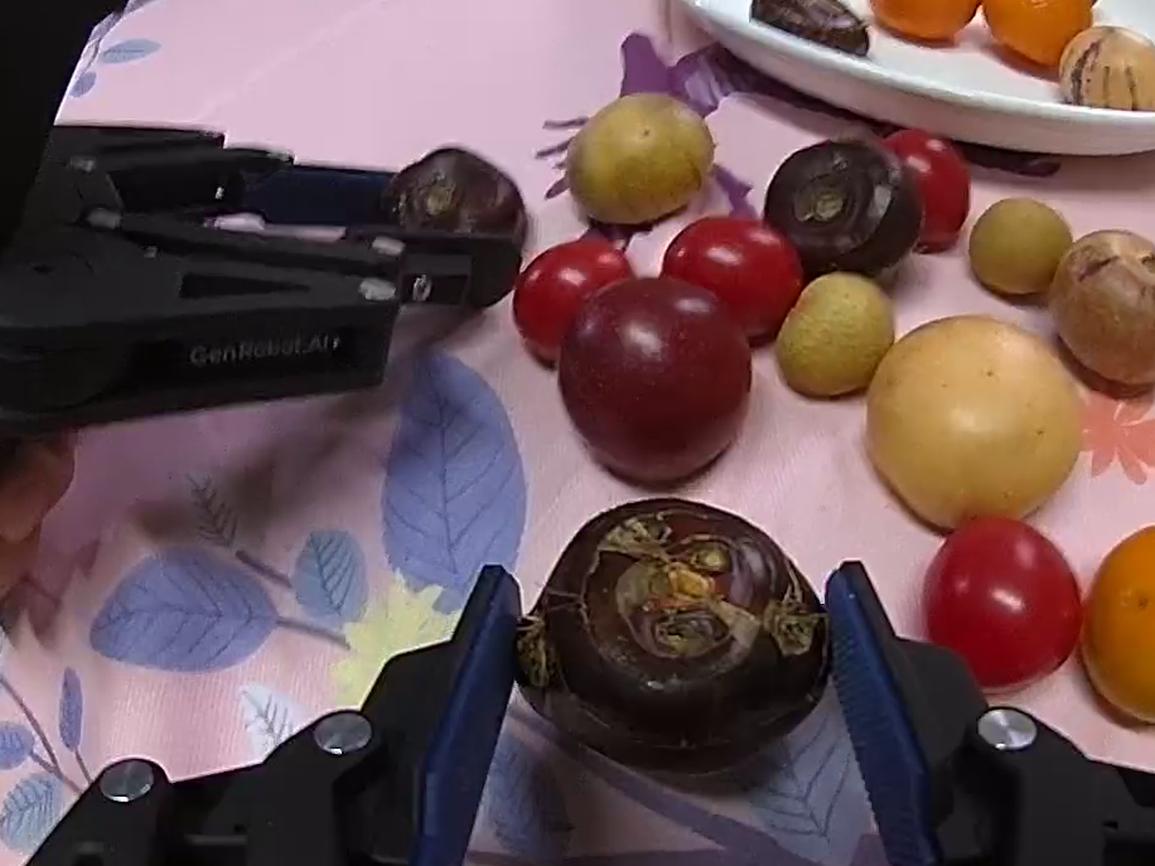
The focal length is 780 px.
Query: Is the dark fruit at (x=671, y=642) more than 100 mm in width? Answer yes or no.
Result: no
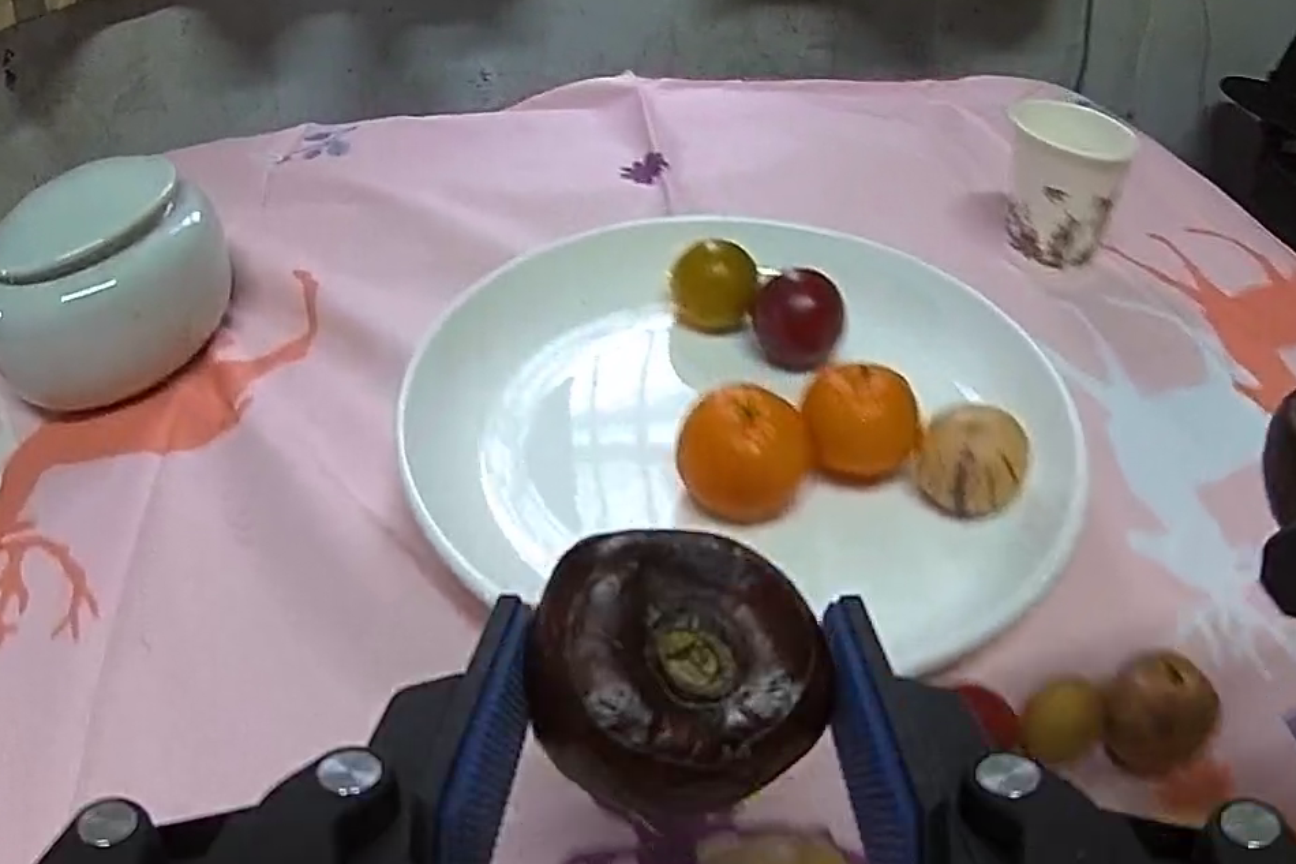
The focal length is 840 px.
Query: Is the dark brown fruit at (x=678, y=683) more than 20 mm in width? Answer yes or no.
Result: yes
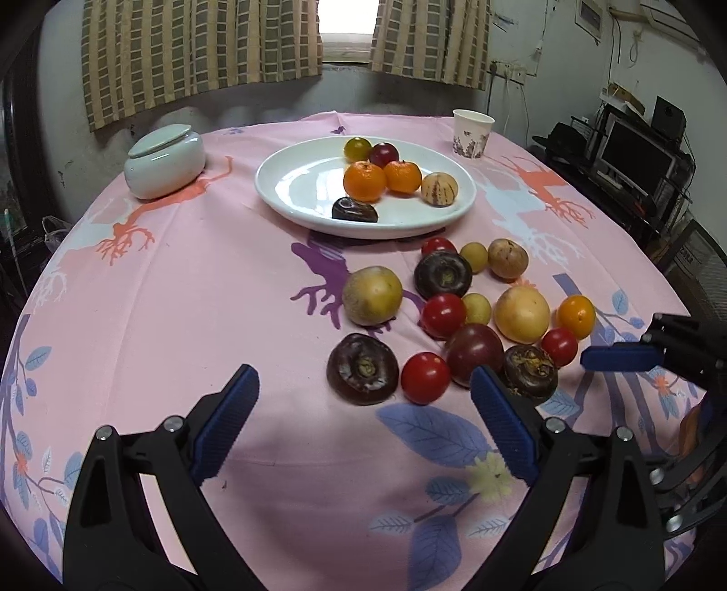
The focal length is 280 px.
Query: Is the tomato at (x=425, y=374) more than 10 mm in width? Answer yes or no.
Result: yes
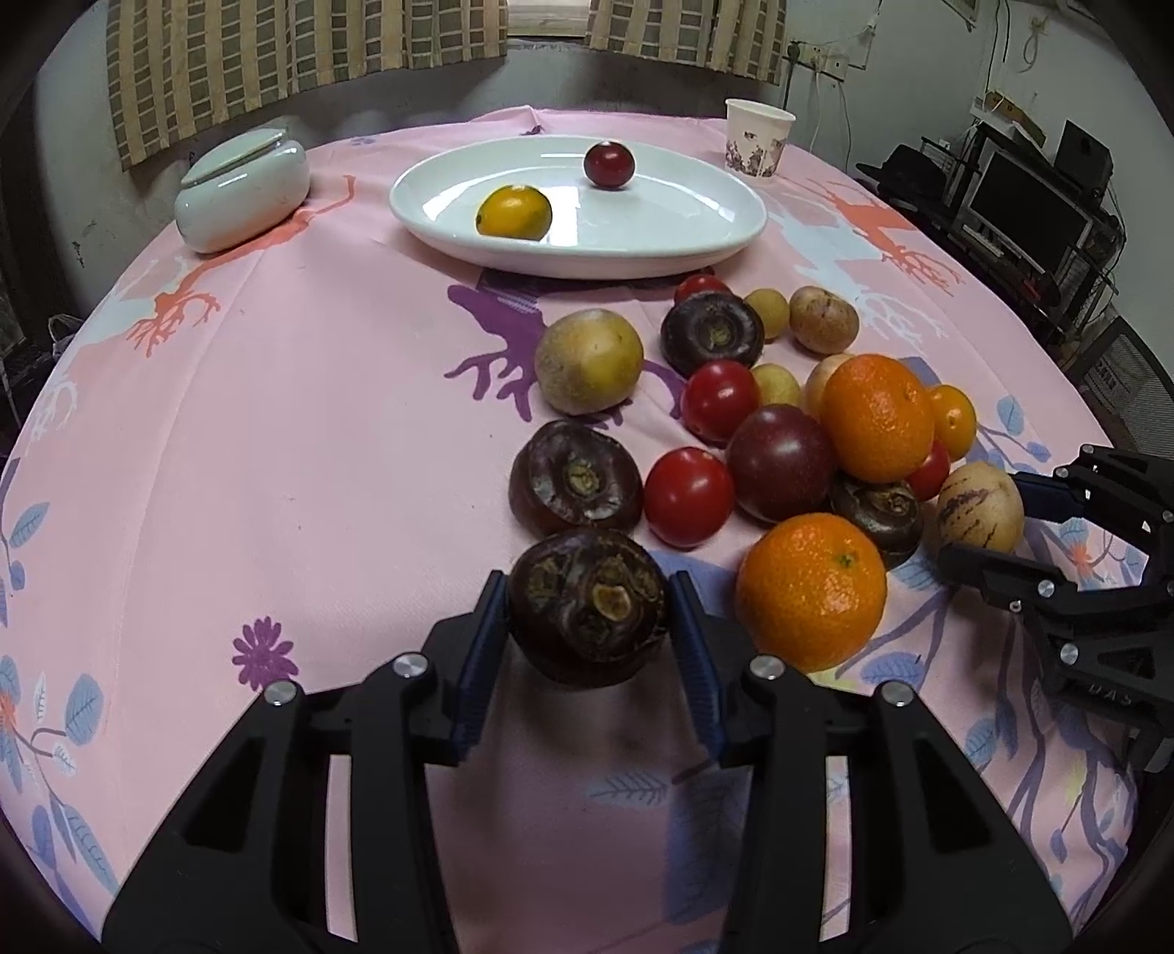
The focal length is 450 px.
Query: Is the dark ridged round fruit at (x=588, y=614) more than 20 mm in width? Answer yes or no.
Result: yes
